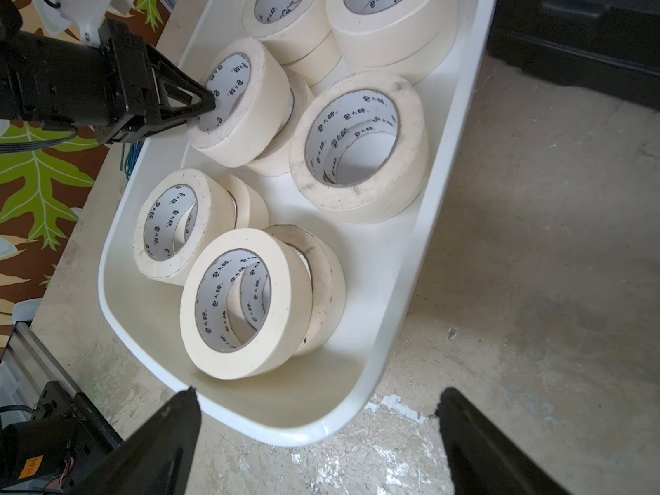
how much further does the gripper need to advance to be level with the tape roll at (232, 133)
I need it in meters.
~0.220 m
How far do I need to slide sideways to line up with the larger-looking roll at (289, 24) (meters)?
Left by 0.029 m
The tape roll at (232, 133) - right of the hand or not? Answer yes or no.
No
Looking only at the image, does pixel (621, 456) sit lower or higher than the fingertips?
Lower
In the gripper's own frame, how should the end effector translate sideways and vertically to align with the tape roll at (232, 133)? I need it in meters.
Left by 0.081 m, up by 0.060 m
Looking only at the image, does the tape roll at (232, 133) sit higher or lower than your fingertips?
Higher
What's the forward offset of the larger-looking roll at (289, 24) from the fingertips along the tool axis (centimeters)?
~29.7 cm
